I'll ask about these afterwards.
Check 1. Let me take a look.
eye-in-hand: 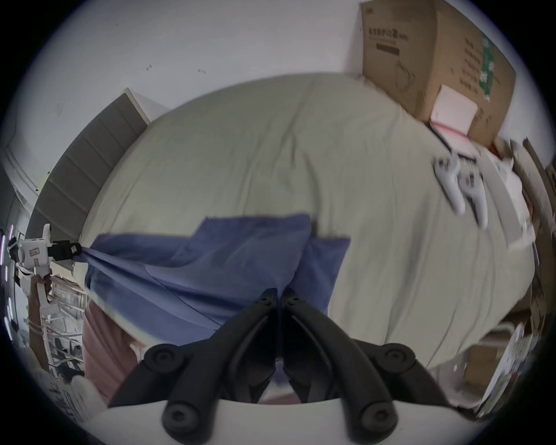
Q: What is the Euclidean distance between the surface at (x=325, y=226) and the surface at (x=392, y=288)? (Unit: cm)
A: About 12.5cm
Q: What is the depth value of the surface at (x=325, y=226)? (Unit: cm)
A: About 21.9cm
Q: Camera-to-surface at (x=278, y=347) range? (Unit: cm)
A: About 8.1cm
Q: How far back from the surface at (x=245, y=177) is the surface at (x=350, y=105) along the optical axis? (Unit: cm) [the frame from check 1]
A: About 8.9cm
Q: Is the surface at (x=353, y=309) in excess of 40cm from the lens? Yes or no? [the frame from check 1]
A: No
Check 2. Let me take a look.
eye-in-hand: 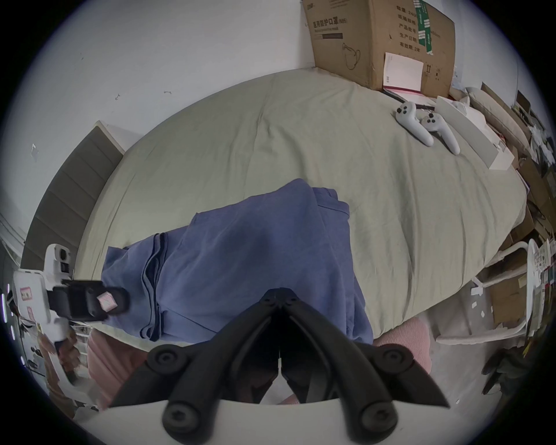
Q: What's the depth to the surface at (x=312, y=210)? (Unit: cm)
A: About 16.5cm
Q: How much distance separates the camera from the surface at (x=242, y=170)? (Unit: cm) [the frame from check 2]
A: About 27.3cm
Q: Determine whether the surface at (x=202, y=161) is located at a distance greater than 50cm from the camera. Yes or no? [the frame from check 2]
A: No
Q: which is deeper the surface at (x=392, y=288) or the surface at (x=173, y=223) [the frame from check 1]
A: The surface at (x=173, y=223)
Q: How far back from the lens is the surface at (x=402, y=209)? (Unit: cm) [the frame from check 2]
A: About 17.7cm
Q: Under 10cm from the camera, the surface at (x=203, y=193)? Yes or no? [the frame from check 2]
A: No
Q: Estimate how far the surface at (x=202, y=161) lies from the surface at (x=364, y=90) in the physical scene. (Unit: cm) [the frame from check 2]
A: About 56.8cm
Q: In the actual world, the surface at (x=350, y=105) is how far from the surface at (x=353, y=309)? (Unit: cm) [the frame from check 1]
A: About 52.0cm
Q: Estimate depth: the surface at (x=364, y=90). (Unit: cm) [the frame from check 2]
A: About 39.2cm
